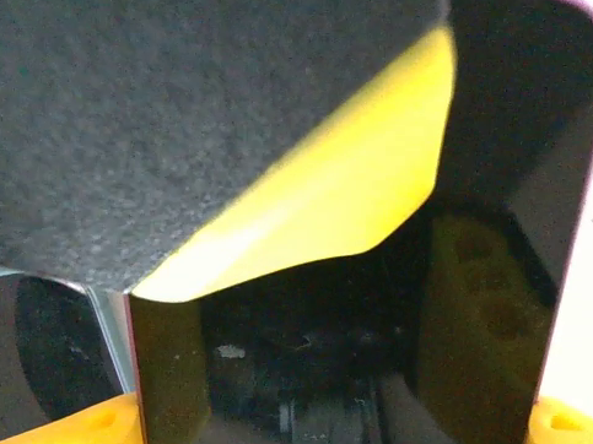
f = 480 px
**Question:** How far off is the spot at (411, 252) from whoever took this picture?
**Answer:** Around 3.1 inches.

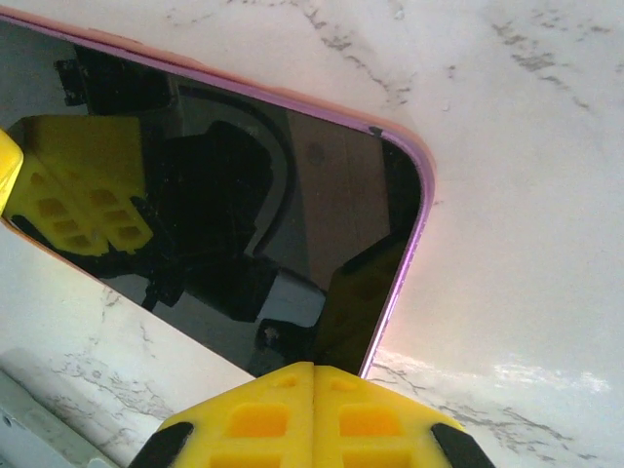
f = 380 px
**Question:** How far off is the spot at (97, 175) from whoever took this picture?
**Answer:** Around 4.7 inches.

